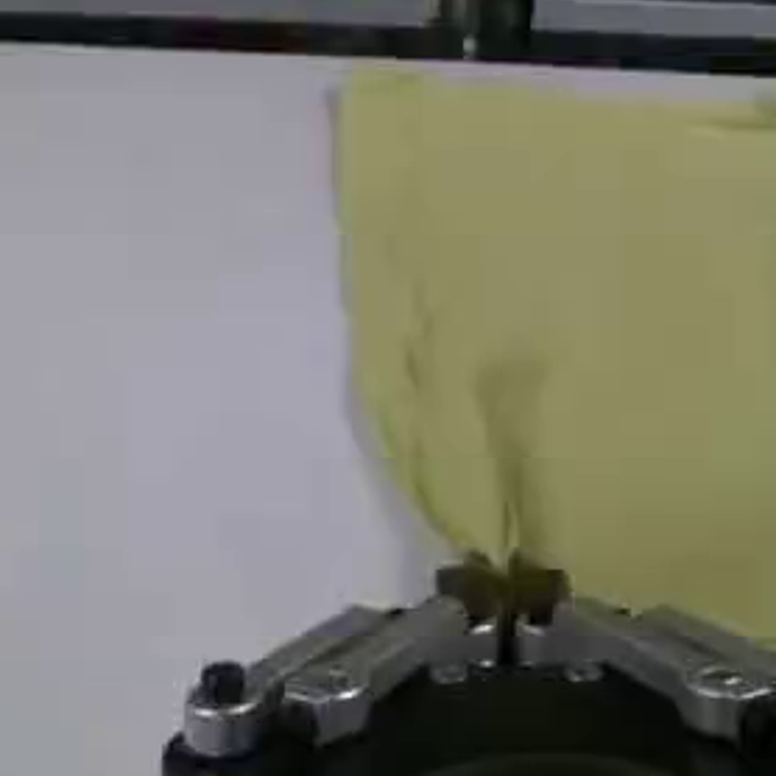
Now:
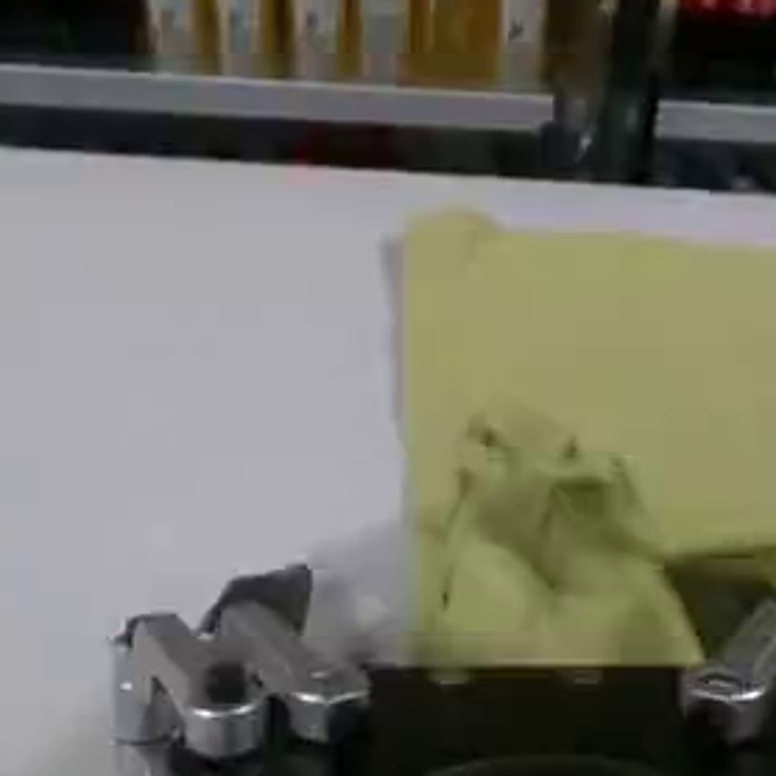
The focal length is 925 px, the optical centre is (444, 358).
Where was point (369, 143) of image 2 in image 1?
[263, 41]
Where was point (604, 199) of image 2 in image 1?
[471, 82]
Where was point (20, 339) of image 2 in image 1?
out of view
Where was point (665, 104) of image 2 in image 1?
out of view
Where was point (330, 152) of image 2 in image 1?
[226, 50]
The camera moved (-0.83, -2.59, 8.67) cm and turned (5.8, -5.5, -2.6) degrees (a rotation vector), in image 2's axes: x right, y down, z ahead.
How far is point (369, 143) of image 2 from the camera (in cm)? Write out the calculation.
Match in image 1: (263, 41)
Lens distortion: small
With the camera's turn undone = (263, 41) rotated by (-5.8, 5.5, 2.6) degrees = (369, 140)
Parallax in y = 140 − 143 = -3 px, too small to triangulate
Estimated depth ≈ 114.9 cm
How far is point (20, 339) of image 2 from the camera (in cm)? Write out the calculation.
Match in image 1: out of view, so can't triangulate
Estimated depth ≈ 33.3 cm
